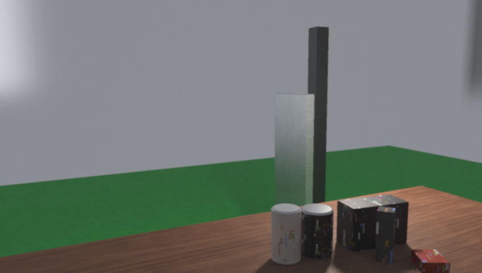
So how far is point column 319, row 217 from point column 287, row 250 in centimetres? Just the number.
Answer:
10
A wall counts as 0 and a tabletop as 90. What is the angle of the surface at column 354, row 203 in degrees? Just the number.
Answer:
90
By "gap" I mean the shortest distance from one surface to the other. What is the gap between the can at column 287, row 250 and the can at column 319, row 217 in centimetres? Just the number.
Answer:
1
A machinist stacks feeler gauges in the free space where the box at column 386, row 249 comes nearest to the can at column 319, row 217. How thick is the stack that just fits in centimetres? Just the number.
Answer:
9
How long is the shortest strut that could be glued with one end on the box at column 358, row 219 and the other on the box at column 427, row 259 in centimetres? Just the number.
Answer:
8
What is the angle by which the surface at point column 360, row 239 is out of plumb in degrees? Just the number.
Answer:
0
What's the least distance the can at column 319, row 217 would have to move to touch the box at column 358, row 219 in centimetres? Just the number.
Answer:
5
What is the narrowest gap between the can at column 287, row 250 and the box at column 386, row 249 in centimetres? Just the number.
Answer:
16
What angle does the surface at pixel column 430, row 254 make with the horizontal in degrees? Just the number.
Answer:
0
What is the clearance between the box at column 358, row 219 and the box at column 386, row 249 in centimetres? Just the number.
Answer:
3
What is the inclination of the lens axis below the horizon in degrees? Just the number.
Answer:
8
